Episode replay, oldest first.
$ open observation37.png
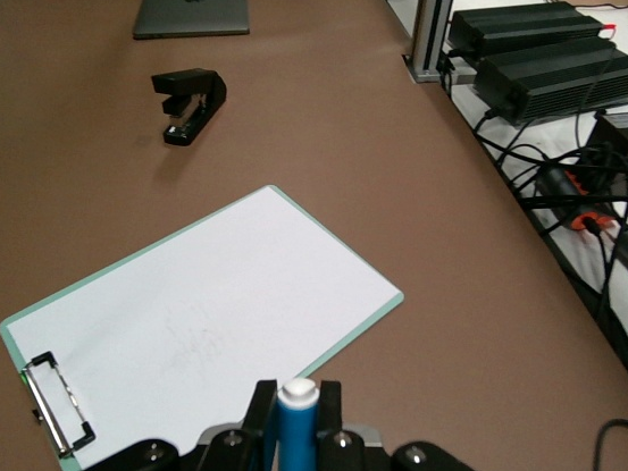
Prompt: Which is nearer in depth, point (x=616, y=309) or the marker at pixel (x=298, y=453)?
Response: That would be the marker at pixel (x=298, y=453).

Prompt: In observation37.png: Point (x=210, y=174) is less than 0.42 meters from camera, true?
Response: Nope.

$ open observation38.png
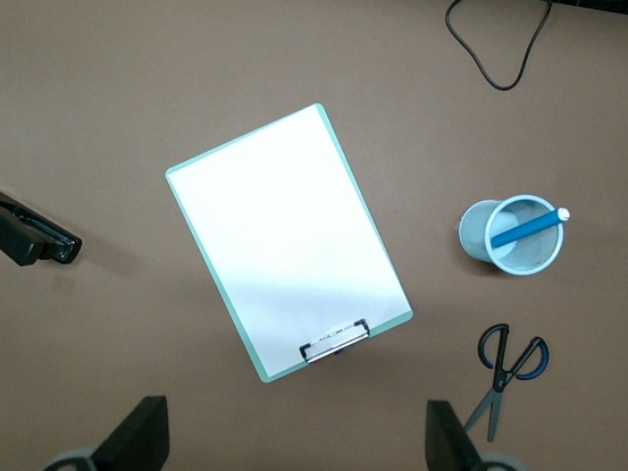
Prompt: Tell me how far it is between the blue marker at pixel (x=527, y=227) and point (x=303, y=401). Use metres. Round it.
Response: Straight line: 0.36 meters.

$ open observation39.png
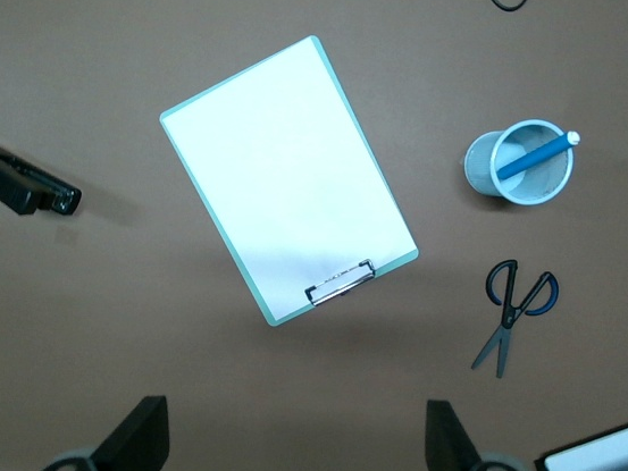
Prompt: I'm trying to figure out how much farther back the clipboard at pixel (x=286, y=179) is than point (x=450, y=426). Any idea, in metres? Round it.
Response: 0.44 meters more distance.

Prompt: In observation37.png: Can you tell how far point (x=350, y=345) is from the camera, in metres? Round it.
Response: That's 0.39 meters.

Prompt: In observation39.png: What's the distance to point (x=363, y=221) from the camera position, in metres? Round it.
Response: 0.57 meters, roughly.

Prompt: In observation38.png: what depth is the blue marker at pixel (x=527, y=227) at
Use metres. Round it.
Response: I'd say 0.49 meters.

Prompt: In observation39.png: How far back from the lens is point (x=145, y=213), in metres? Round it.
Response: The depth is 0.58 meters.

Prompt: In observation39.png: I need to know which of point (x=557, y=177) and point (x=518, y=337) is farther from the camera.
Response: Point (x=518, y=337) is the farther one.

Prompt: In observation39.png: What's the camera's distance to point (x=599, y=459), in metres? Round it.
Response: Depth: 0.57 meters.

